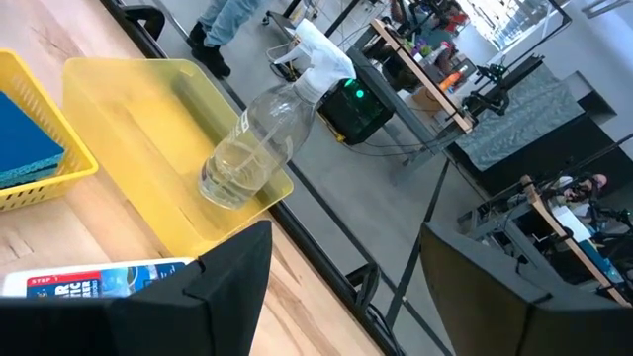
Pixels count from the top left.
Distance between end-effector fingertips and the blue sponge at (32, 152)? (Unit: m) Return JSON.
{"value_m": 0.308}
